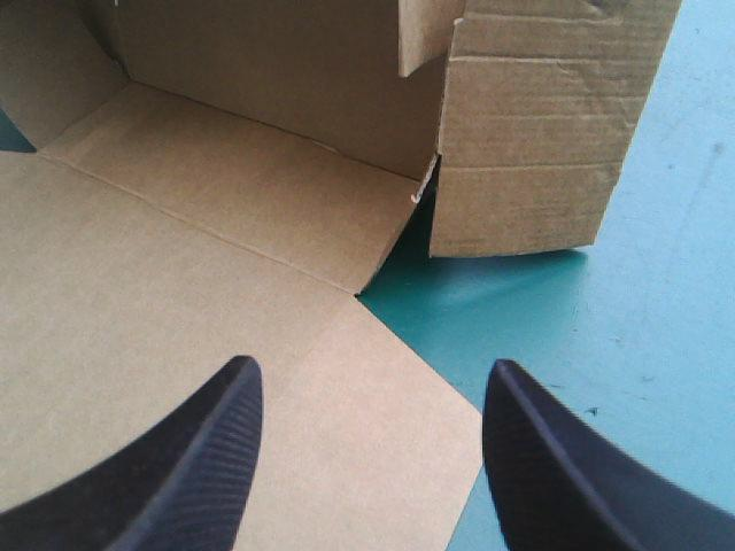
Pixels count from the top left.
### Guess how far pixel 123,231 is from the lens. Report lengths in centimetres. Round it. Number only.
36

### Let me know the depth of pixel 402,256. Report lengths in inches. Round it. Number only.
13

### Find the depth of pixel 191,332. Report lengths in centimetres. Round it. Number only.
31

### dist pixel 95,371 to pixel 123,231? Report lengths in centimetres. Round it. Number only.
10

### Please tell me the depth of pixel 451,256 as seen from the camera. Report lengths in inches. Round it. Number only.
12

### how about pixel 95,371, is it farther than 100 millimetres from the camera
yes

